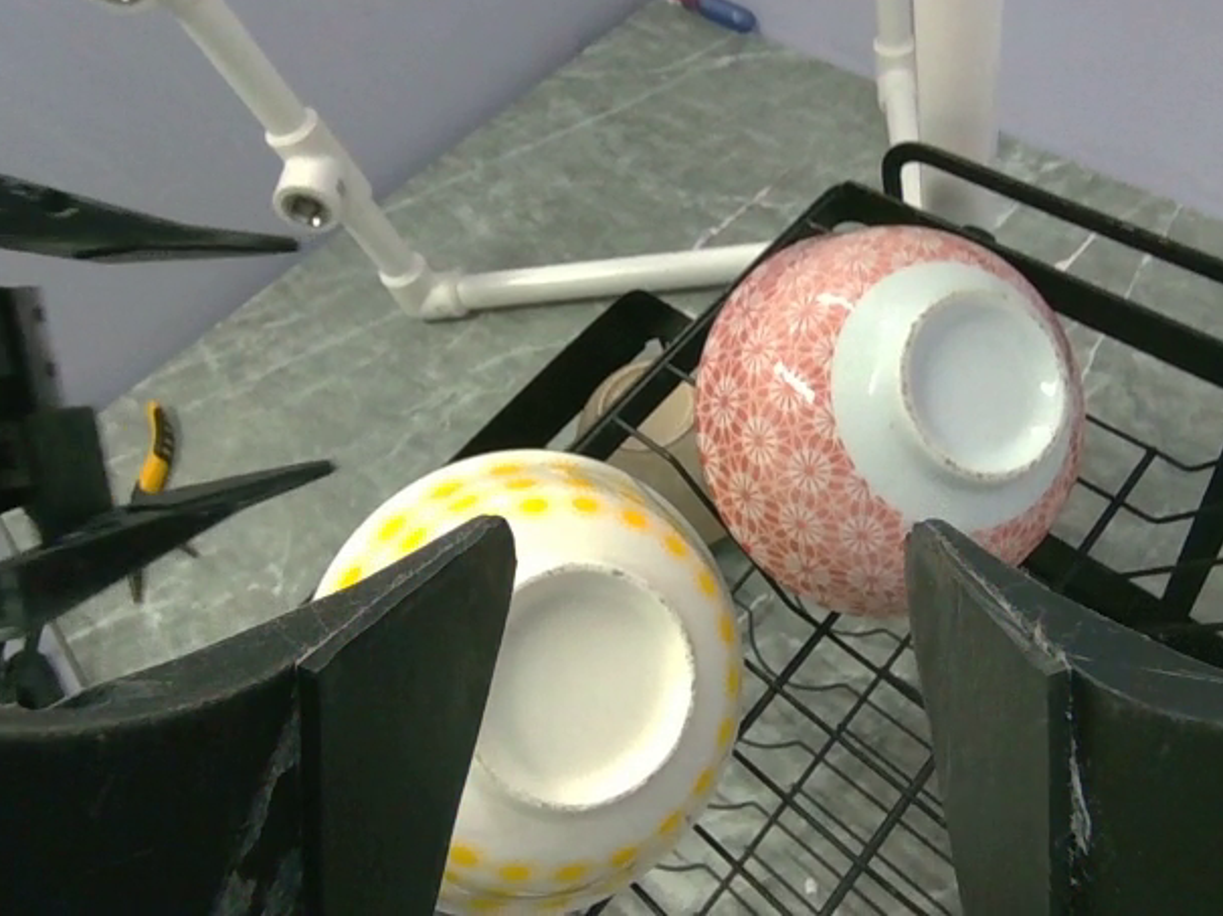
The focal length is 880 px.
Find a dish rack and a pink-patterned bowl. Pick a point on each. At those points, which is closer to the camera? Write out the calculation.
Dish rack: at (817, 840), depth ~ 41.9 cm
Pink-patterned bowl: at (888, 389), depth ~ 20.7 cm
Compare the depths: 20.7 < 41.9
Closer: pink-patterned bowl
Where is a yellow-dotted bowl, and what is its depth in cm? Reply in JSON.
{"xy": [609, 722], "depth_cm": 19.4}
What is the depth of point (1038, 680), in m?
0.08
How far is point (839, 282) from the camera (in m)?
0.22
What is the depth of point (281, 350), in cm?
67.4
